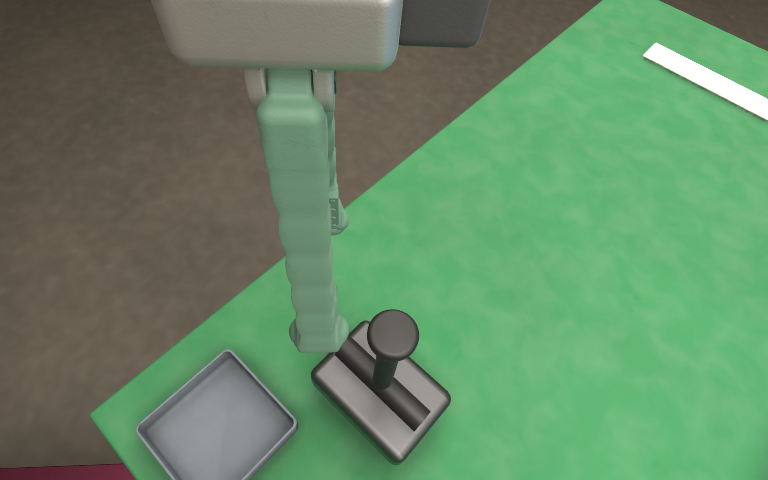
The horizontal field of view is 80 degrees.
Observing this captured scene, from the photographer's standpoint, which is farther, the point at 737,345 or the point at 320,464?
the point at 737,345

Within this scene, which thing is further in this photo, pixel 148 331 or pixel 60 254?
pixel 60 254

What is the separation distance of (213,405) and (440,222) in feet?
1.234

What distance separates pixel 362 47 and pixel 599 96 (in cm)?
87.3

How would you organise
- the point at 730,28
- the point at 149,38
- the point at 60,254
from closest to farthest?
the point at 60,254
the point at 149,38
the point at 730,28

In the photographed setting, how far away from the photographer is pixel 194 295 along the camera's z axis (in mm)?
1347

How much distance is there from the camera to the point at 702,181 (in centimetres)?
74.3

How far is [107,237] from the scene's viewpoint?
4.688 feet

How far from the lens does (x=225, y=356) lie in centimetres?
52.5

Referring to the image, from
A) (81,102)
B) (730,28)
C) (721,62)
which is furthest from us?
(730,28)

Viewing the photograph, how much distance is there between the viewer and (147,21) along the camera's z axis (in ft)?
6.583

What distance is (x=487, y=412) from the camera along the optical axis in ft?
1.732

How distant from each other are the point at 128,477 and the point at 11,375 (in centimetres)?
54.8

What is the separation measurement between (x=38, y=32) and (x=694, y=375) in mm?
2500

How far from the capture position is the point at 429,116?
1812 millimetres

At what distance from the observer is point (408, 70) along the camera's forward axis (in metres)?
1.951

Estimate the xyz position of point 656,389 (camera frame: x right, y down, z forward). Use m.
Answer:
(0.330, 0.181, 0.556)

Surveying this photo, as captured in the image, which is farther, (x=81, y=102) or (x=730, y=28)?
(x=730, y=28)

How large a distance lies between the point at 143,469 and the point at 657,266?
2.263ft

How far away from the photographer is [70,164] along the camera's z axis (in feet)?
5.145

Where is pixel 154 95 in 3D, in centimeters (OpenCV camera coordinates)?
(-88.6, -55.8, 177.0)

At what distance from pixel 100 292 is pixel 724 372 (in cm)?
146.1

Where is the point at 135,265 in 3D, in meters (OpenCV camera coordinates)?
(-0.750, 0.077, 1.385)
